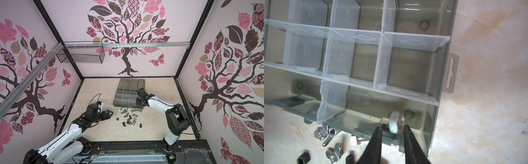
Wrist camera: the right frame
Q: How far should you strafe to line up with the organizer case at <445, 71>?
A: Right by 0.059 metres
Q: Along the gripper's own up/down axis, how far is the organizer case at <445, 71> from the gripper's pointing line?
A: Up by 0.049 metres
